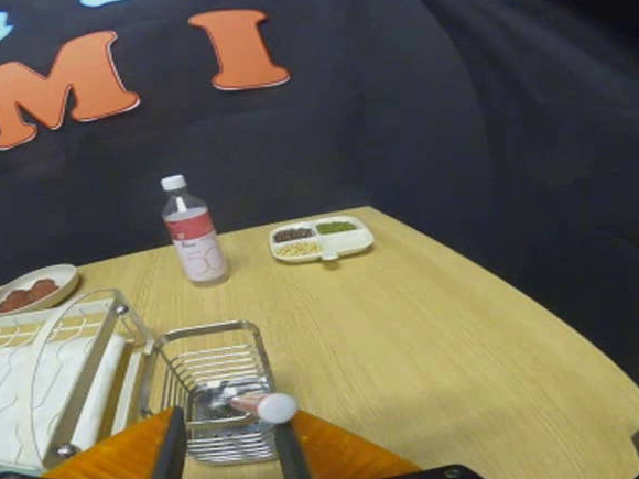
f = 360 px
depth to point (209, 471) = 20.4cm.
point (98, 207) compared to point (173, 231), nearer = Point (173, 231).
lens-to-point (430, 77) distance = 68.3cm.
